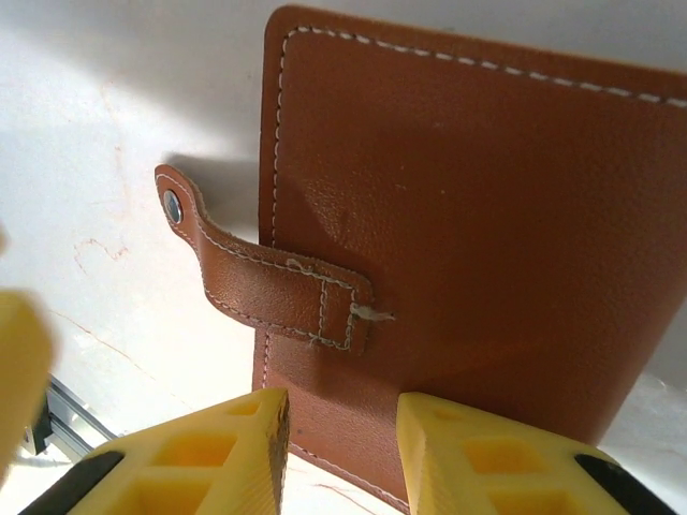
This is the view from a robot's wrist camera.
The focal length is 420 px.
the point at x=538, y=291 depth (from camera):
2.7 in
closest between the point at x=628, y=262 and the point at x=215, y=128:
The point at x=628, y=262
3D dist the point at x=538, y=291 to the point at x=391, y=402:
1.6 in
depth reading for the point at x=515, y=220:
2.6 in
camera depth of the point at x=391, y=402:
3.6 in
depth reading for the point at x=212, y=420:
2.9 in
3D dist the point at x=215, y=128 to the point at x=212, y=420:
2.9 in
